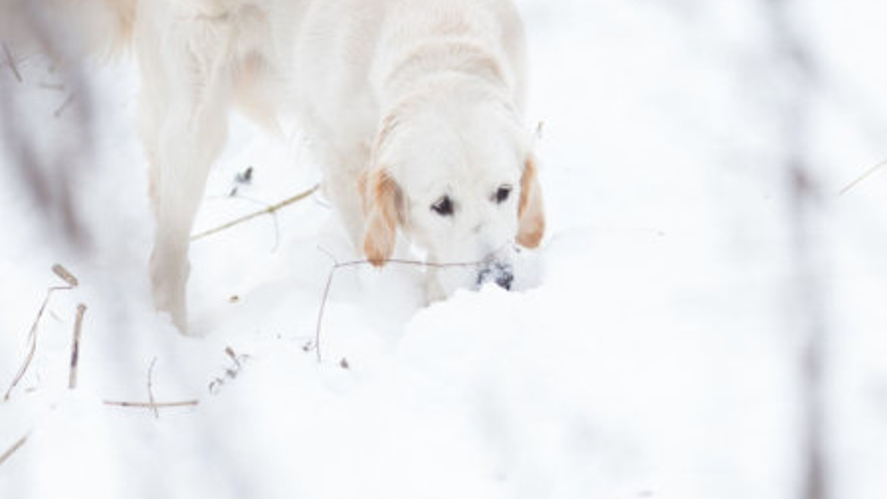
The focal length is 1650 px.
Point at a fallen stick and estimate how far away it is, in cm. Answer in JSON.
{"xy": [36, 327], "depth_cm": 197.5}
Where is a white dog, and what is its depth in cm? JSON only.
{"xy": [303, 52], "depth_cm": 246.9}
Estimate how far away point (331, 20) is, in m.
2.417
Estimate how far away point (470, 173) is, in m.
2.226
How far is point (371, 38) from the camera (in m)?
2.390
